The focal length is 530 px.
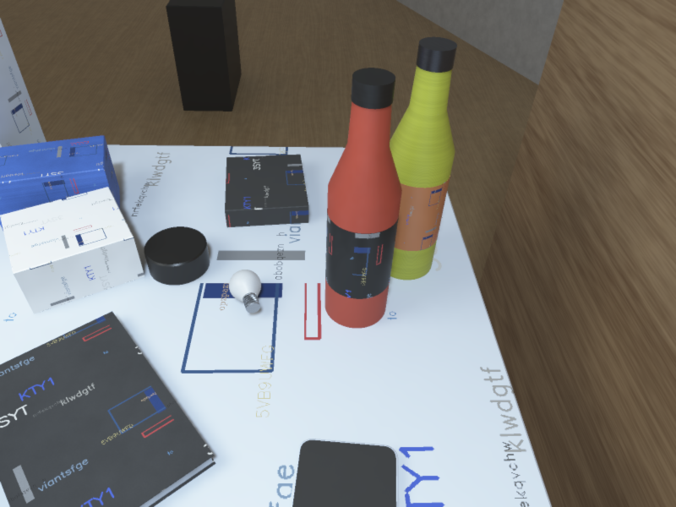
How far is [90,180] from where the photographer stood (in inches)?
21.85

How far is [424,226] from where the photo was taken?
50.3 centimetres

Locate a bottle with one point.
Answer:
[363,207]

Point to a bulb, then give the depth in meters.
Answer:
(246,289), 0.497 meters

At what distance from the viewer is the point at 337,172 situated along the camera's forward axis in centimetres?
41.1

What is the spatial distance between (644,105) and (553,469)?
1.451 feet

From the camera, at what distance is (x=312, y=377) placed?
17.91 inches

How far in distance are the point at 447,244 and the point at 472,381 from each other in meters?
0.182

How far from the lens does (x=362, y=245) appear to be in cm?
42.9

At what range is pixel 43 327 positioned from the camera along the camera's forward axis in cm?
48.5

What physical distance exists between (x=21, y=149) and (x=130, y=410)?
13.33 inches

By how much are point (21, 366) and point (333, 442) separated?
0.265 m

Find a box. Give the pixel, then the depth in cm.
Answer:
(70,248), 48.7 cm

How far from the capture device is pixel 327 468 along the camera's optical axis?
0.386 metres

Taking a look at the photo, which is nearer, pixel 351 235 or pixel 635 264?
pixel 351 235

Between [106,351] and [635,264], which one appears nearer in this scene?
[106,351]

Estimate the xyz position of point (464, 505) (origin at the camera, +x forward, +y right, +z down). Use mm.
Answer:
(378, 90, 180)

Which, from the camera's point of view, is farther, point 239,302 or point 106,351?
point 239,302

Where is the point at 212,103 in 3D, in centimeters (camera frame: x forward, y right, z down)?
(273.4, -64.7, -77.3)

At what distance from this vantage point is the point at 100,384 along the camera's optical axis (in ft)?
1.401
